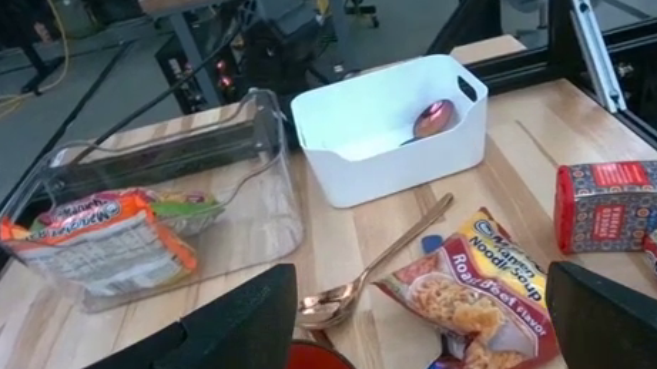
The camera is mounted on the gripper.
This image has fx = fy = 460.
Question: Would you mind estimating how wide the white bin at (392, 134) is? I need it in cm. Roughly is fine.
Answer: 19 centimetres wide.

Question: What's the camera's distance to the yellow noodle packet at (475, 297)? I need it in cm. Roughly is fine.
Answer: Approximately 31 centimetres.

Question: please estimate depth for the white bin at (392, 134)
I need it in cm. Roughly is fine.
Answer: Close to 58 centimetres.

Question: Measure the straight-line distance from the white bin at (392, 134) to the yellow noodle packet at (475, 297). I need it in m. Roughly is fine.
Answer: About 0.32 metres.

